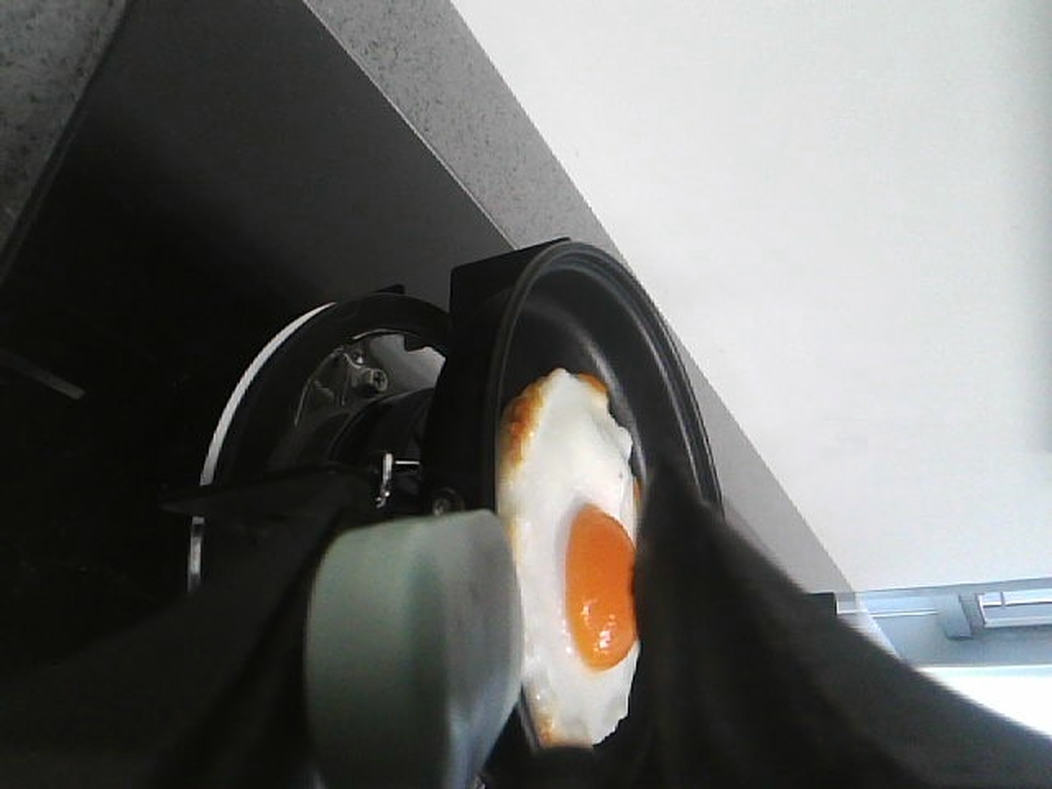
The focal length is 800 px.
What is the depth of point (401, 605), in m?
0.090
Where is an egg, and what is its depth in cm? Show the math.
Location: (567, 492)
Edge pixels: (567, 372), (567, 743)
Apparent span = 743 - 372 = 371 px
Physical span ≈ 10.1 cm
Distance from the camera = focal length × physical span / apparent span = 800 × 10.1 / 371 = 21.8 cm
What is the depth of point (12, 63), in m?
0.190
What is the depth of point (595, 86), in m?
0.433
